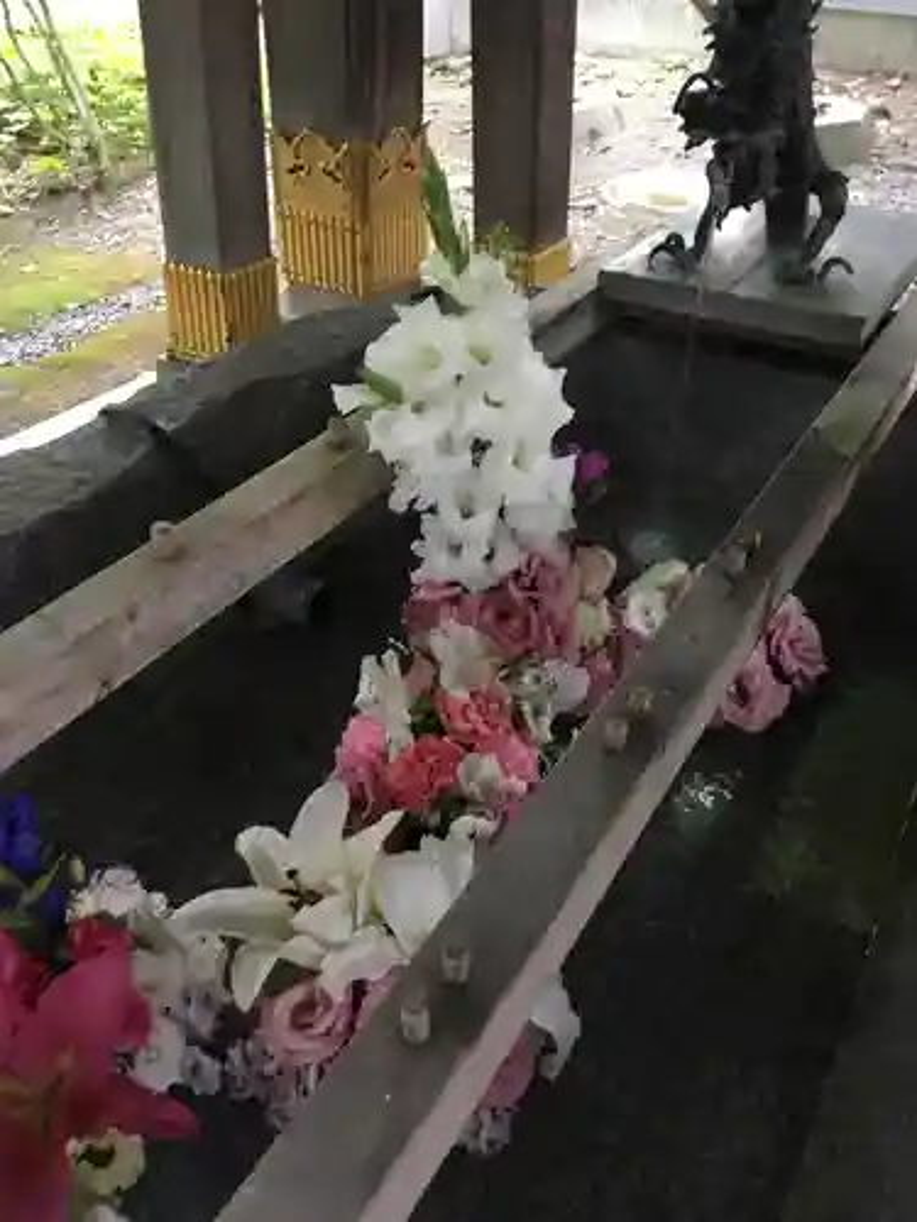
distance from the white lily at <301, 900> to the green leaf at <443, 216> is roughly 0.70 m
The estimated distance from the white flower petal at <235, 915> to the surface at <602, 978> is 0.54 m.
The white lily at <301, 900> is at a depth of 1.80 m.
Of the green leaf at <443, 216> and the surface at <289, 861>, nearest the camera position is the surface at <289, 861>.
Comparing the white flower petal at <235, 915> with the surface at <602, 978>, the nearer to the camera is the white flower petal at <235, 915>.
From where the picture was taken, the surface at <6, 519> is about 2.40 m away.
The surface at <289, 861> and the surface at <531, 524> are 0.55 m apart.
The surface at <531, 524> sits 2.24 m from the camera.
